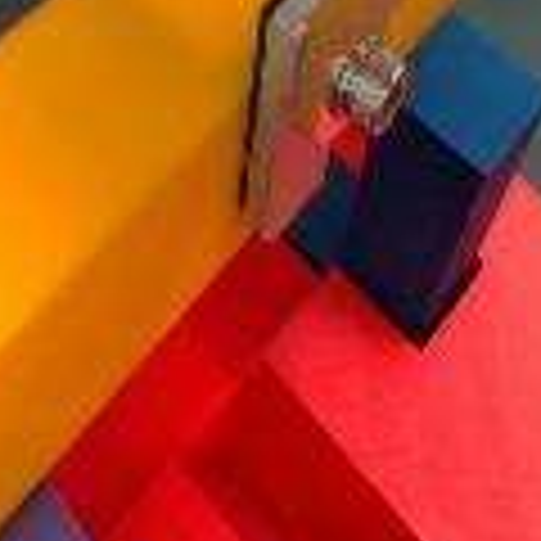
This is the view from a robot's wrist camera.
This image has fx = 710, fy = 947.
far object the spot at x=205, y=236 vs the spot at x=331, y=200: spot at x=331, y=200
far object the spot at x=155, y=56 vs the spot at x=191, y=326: spot at x=191, y=326
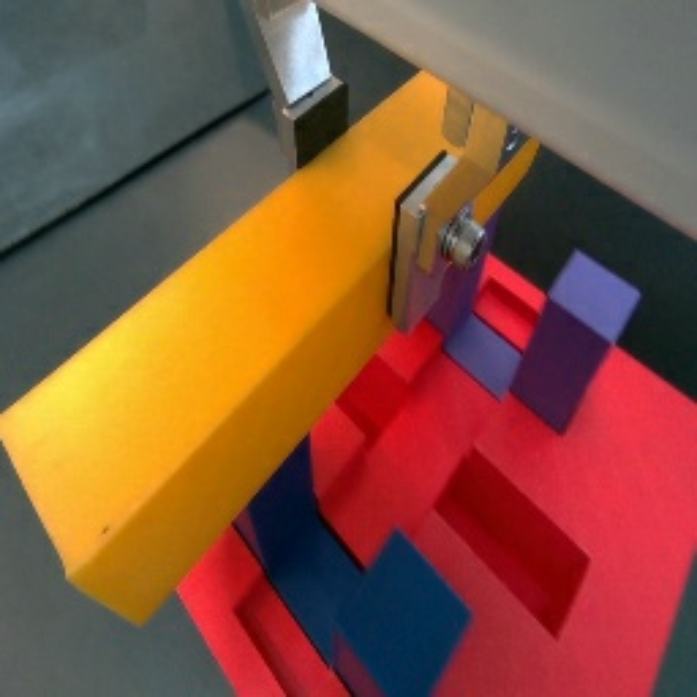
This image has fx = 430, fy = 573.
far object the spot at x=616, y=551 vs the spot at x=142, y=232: spot at x=142, y=232
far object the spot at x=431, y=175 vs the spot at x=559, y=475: spot at x=559, y=475
